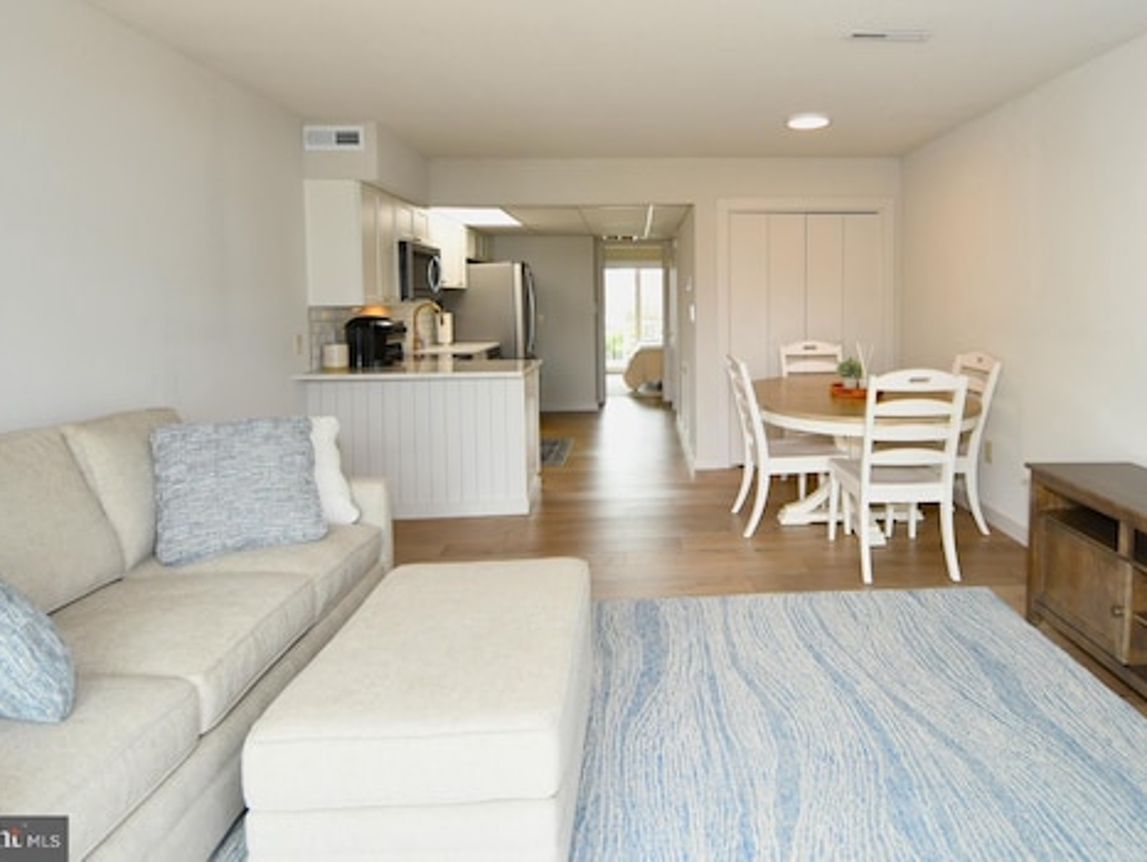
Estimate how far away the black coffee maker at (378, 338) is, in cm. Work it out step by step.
Edge pixels: (344, 332), (405, 332)
Physical span ≈ 34.9 cm
Apparent span = 405 − 344 = 61 px
Focal length ≈ 960 px
Depth = focal length × physical span / apparent span = 960 × 34.9 / 61 = 549.2 cm
